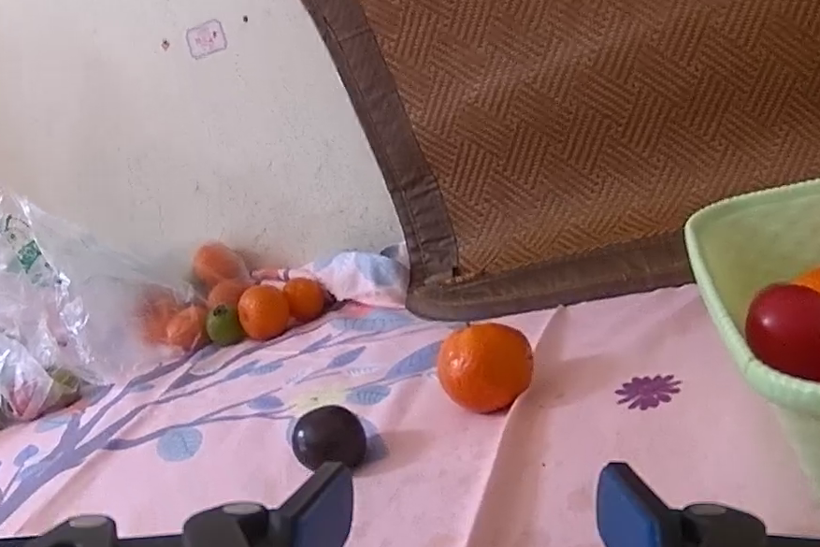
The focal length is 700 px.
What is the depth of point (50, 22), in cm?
49.3
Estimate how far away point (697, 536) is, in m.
0.089
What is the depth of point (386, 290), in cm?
46.5
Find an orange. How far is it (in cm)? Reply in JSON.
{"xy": [484, 365], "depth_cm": 27.0}
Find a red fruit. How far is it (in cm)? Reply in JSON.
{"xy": [796, 331], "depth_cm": 17.7}
